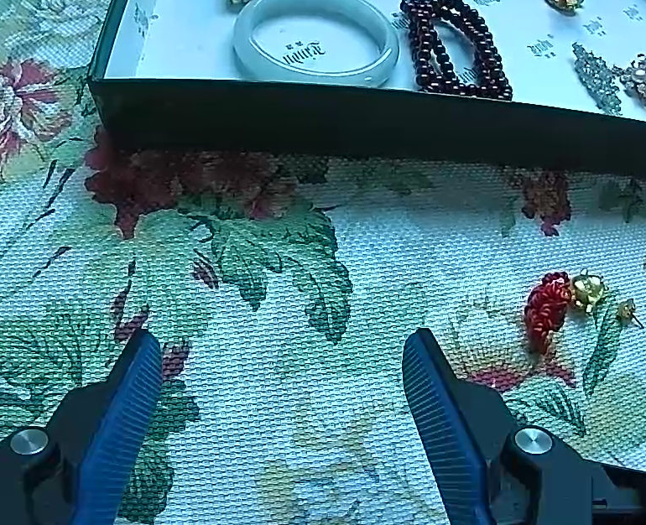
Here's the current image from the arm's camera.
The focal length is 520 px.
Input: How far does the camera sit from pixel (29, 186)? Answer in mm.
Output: 159 mm
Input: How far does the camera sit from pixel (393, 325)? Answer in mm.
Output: 156 mm
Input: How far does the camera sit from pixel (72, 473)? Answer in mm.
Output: 70 mm
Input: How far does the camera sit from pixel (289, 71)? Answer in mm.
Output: 183 mm
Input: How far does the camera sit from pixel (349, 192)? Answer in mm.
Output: 175 mm
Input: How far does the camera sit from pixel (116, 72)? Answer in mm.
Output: 162 mm
